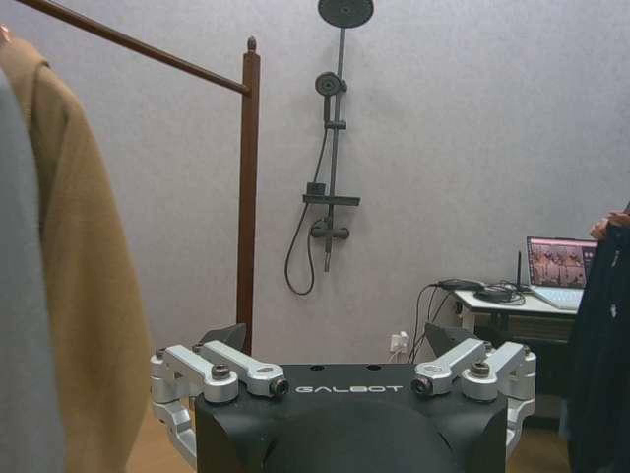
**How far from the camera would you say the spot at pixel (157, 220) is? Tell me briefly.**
Maybe 2.08 m.

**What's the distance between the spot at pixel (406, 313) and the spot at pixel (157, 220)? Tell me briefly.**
Estimated: 1.41 m.

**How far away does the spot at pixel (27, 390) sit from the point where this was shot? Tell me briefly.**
Estimated at 0.40 m.

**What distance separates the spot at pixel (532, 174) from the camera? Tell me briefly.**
About 1.91 m from the camera.

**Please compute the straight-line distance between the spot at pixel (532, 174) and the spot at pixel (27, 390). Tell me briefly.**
Roughly 2.09 m in a straight line.

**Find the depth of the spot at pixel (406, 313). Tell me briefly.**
Looks like 2.02 m.

